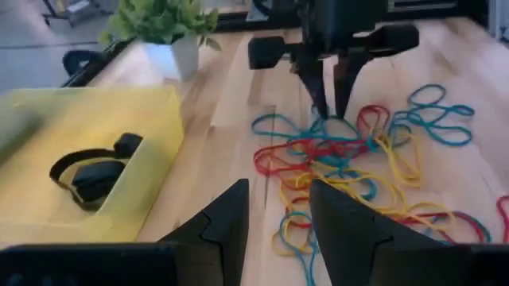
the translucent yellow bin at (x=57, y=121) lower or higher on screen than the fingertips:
higher
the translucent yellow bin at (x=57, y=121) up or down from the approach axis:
down
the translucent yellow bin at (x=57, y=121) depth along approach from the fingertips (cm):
26
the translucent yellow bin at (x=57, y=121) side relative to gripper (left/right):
left
